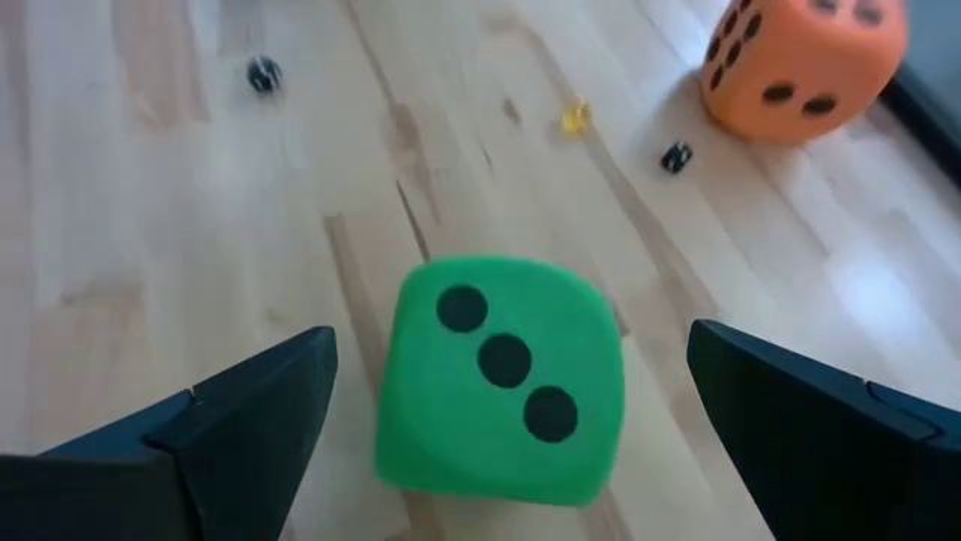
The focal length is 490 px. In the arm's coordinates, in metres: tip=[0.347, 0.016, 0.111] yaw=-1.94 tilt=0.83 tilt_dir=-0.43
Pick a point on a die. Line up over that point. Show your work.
Die: pixel (503, 377)
Where the gripper would land: (501, 397)
Offset right in the picture ≈ 0.001 m
Offset up in the picture ≈ 0.006 m
Picture right, in the arm's axes = (cos(yaw), sin(yaw)) = (cos(-1.94), sin(-1.94)) = (-0.361, -0.933)
Picture up, in the arm's axes = (-sin(yaw), cos(yaw)) = (0.933, -0.361)
Move = offset right * picture right + offset up * picture up = 0.001 * (-0.361, -0.933) + 0.006 * (0.933, -0.361) = (0.005, -0.003) m
New position = tip + move = (0.347, 0.016) + (0.005, -0.003) = (0.352, 0.013) m
Length of the move = sqrt(0.005^2 + (-0.003)^2) = 0.006 m
Lined up before moving (within 0.02 m)? 0.006 < 0.02, so yes
